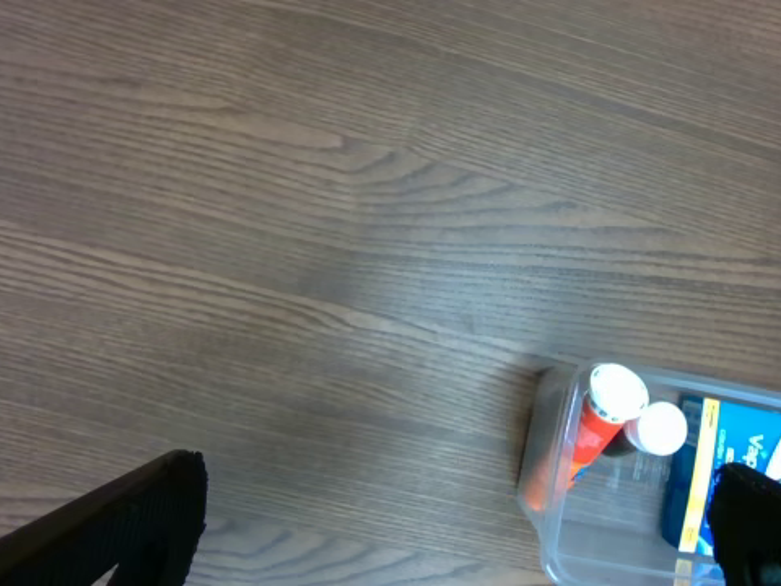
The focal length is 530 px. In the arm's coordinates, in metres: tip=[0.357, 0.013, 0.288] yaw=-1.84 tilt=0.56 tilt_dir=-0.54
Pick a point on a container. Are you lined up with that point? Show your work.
Container: pixel (596, 521)
Going straight down, the gripper lands at: (384, 372)
Gap right in the image ≈ 0.164 m
Gap up in the image ≈ -0.112 m
Image right, in the arm's axes = (cos(yaw), sin(yaw)) = (cos(-1.84), sin(-1.84)) = (-0.266, -0.964)
Image up, in the arm's axes = (-sin(yaw), cos(yaw)) = (0.964, -0.266)
Move = gap right × image right + gap up × image up = 0.164 × (-0.266, -0.964) + (-0.112) × (0.964, -0.266) = (-0.152, -0.128) m
Target = tip + move = (0.357, 0.013) + (-0.152, -0.128) = (0.205, -0.115) m
Distance to move = √((-0.152)² + (-0.128)²) = 0.199 m
Lined up (within 0.02 m)? 0.199 ≥ 0.02, so no
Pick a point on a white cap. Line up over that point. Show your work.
White cap: pixel (658, 430)
Going straight down, the gripper lands at: (384, 372)
Gap right in the image ≈ 0.148 m
Gap up in the image ≈ -0.024 m
Image right, in the arm's axes = (cos(yaw), sin(yaw)) = (cos(-1.84), sin(-1.84)) = (-0.266, -0.964)
Image up, in the arm's axes = (-sin(yaw), cos(yaw)) = (0.964, -0.266)
Move = gap right × image right + gap up × image up = 0.148 × (-0.266, -0.964) + (-0.024) × (0.964, -0.266) = (-0.063, -0.136) m
Target = tip + move = (0.357, 0.013) + (-0.063, -0.136) = (0.294, -0.123) m
Distance to move = √((-0.063)² + (-0.136)²) = 0.150 m
Already lined up (within 0.02 m)? 0.150 ≥ 0.02, so no
